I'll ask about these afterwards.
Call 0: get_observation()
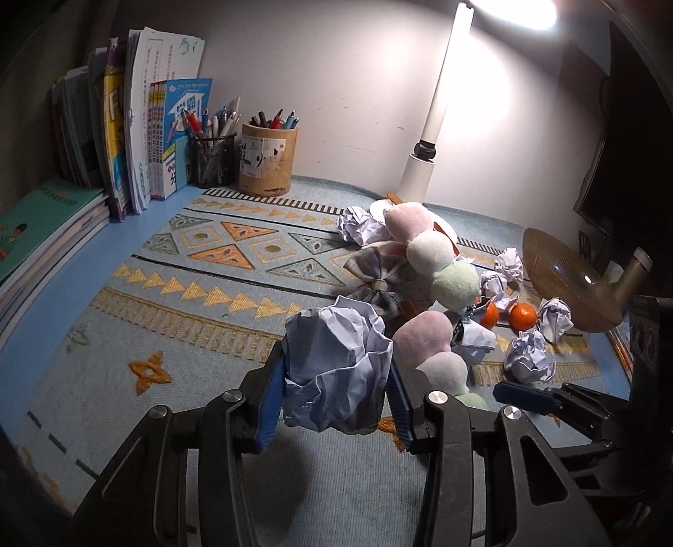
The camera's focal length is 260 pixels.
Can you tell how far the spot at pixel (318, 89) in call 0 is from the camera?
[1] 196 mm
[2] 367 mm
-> [2]
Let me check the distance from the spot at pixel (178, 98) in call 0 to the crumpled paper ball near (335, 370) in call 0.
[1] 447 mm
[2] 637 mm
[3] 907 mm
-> [1]
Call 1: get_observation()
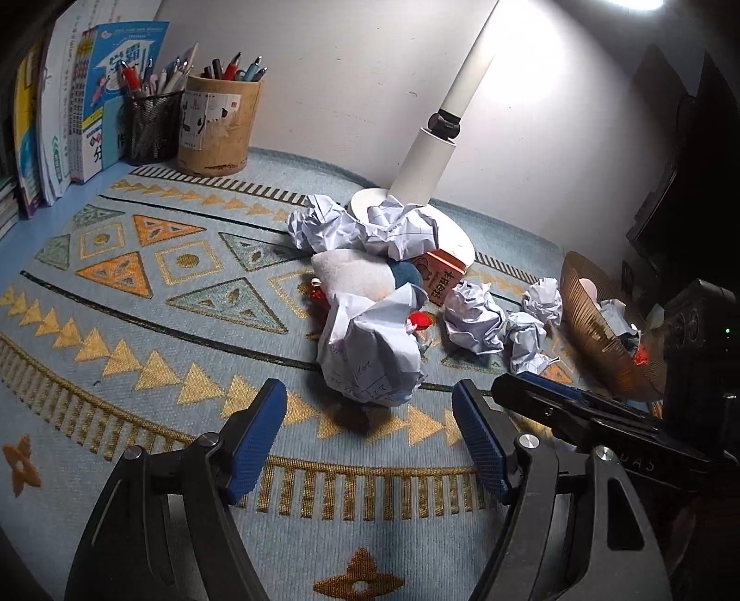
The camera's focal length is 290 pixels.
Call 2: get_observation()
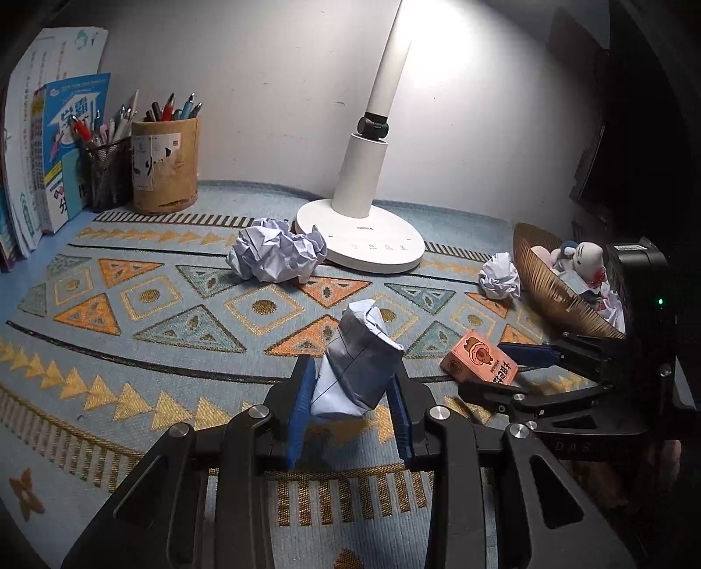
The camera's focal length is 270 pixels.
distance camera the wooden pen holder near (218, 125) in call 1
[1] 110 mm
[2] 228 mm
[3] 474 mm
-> [2]
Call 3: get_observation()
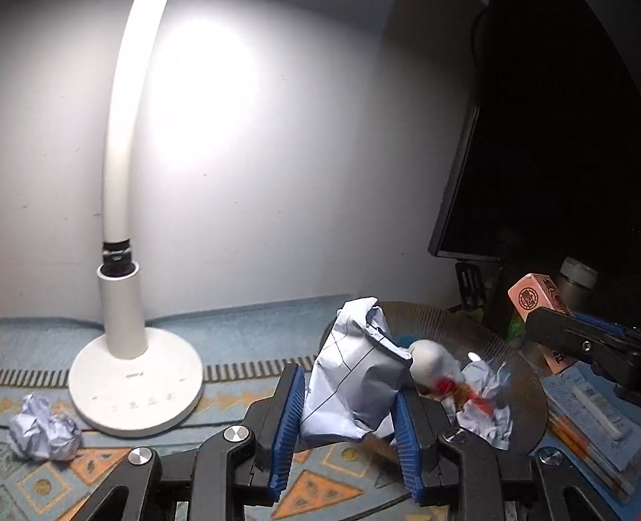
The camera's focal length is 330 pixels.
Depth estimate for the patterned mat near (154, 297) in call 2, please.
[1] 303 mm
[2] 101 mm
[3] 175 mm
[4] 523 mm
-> [3]
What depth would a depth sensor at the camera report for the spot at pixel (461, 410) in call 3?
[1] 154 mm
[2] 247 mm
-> [2]
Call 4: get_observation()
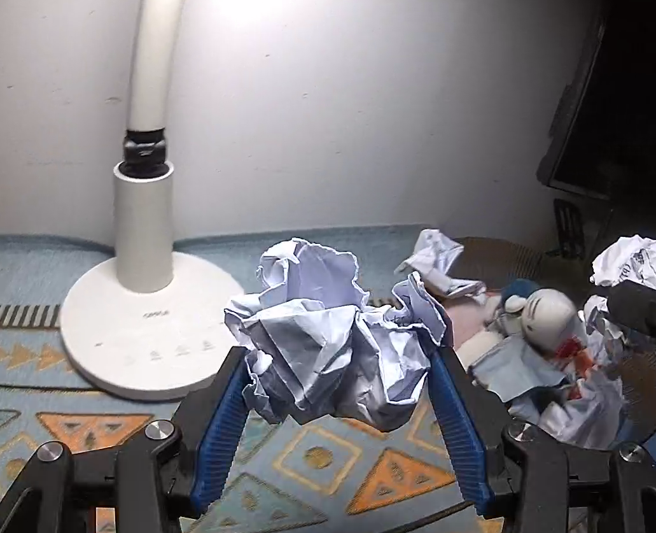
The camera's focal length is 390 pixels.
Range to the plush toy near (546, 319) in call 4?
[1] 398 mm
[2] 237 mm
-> [2]
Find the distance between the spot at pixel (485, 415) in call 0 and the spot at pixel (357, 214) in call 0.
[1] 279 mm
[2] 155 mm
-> [1]
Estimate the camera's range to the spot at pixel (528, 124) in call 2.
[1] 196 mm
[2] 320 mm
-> [2]
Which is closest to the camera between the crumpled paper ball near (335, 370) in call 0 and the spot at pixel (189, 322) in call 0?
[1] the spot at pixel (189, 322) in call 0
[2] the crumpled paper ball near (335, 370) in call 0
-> [2]
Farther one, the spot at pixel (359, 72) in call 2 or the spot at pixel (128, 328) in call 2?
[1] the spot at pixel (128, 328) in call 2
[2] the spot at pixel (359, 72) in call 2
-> [2]
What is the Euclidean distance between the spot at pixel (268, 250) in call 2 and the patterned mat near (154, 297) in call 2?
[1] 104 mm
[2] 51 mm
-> [1]
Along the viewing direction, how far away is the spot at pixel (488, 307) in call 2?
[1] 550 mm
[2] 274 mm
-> [2]
